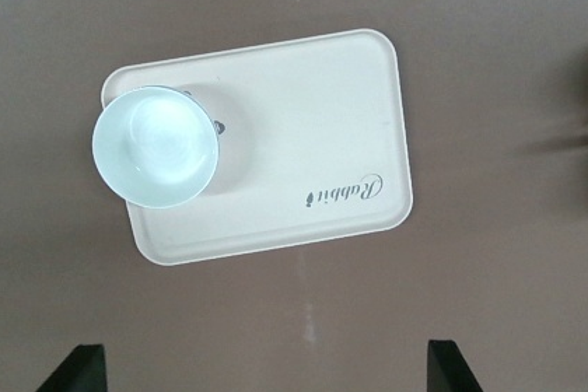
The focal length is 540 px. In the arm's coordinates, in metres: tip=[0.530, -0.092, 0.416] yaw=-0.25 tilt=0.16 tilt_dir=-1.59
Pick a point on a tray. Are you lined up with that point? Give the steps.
Tray: at (314, 126)
Spot straight below the gripper: (278, 110)
Gap right in the image ≈ 0.037 m
Gap up in the image ≈ -0.018 m
Image right, in the arm's axes = (cos(yaw), sin(yaw)) = (cos(-0.25), sin(-0.25)) = (0.969, -0.247)
Image up, in the arm's axes = (-sin(yaw), cos(yaw)) = (0.247, 0.969)
Move = gap right × image right + gap up × image up = 0.037 × (0.969, -0.247) + (-0.018) × (0.247, 0.969) = (0.031, -0.027) m
New position = tip + move = (0.530, -0.092) + (0.031, -0.027) = (0.561, -0.119) m
Distance to move = √(0.031² + (-0.027)²) = 0.041 m
Lined up (within 0.02 m)? 0.041 ≥ 0.02, so no
